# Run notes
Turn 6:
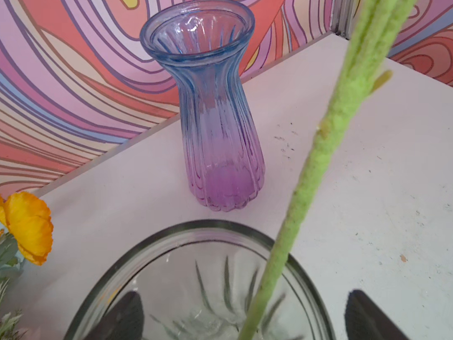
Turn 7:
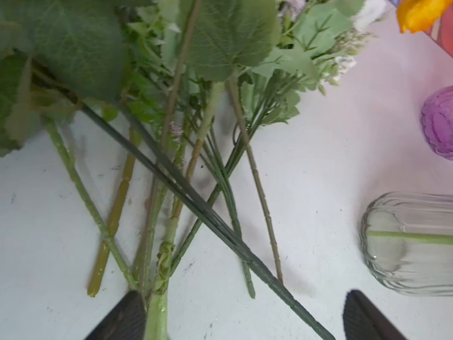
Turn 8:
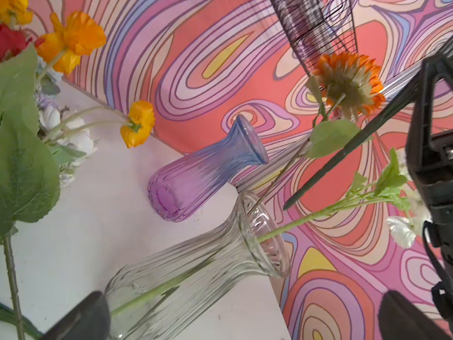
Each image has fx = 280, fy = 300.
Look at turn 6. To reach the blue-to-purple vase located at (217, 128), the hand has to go left.
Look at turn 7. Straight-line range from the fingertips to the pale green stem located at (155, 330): 13.0 centimeters.
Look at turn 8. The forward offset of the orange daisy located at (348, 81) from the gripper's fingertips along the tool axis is 32.6 centimeters.
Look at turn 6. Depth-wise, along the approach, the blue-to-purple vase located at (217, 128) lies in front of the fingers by 20.7 centimeters.
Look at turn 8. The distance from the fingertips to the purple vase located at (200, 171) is 41.9 centimeters.
